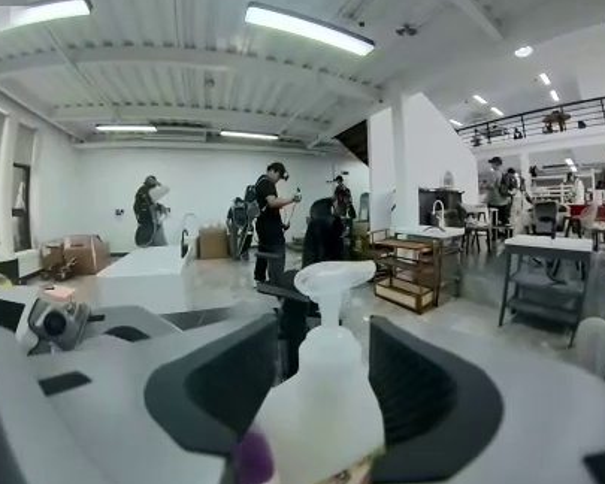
**I'd like the distance from the camera to the surface at 390,188. Use a full sentence.**
The depth of the surface at 390,188 is 11.8 ft.

**The surface at 390,188 from the surface at 115,172, distance? Use a full sentence.**
The 3D distance between the surface at 390,188 and the surface at 115,172 comes to 19.3 ft.

**How far does the surface at 296,96 lie from the point of view of this shot? Use a full sentence.**
The depth of the surface at 296,96 is 10.6 ft.

**Which is at less depth: the surface at 115,172 or the surface at 401,171? Use a full sentence.**
Between the surface at 115,172 and the surface at 401,171, the one closer to the camera is the surface at 401,171.

**Tell me how far it is between the surface at 401,171 and the surface at 142,162. Use a full sentence.**
As the crow flies, the surface at 401,171 to the surface at 142,162 is 17.6 ft.

